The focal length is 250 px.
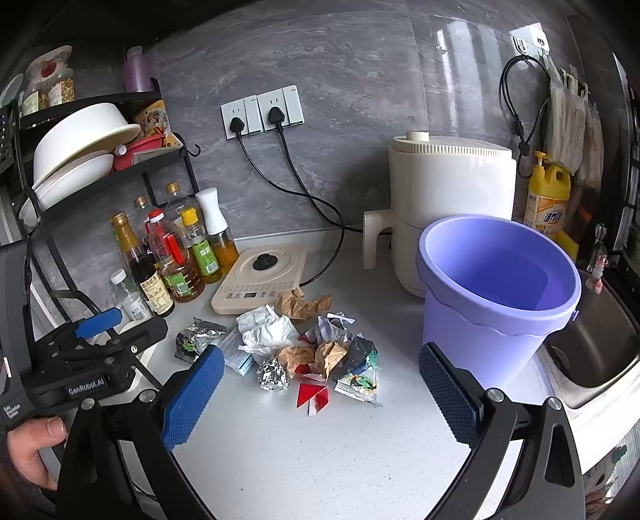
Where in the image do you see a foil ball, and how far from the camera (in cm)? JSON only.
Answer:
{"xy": [273, 373], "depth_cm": 28.6}

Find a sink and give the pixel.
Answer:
(596, 352)

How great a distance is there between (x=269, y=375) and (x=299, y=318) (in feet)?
0.396

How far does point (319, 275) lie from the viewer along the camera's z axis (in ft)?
1.596

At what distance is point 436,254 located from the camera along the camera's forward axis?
0.270 m

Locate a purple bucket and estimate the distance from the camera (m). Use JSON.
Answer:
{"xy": [495, 288], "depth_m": 0.300}

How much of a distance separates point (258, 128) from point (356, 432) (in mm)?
559

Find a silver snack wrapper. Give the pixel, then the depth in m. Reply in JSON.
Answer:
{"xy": [194, 337], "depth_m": 0.352}

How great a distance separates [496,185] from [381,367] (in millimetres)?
301

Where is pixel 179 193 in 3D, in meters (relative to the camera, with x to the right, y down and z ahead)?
(-0.363, -0.209, 0.538)

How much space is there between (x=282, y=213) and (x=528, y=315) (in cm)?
53.2

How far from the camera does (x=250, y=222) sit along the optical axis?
590mm

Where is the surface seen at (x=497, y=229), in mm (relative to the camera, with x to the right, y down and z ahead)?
(239, -61, 266)

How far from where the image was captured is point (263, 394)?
0.301m

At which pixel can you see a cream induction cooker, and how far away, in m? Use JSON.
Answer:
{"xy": [260, 277], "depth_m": 0.492}

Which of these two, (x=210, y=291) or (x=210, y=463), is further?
(x=210, y=291)

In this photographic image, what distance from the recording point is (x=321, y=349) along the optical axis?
0.253 meters

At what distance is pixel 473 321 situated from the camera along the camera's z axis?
0.538 ft

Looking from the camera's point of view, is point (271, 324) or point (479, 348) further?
point (271, 324)

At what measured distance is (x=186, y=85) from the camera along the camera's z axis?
1.258 ft

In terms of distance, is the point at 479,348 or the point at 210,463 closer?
the point at 479,348

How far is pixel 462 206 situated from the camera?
283 millimetres

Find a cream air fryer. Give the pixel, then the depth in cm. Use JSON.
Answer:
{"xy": [448, 200], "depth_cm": 28.5}
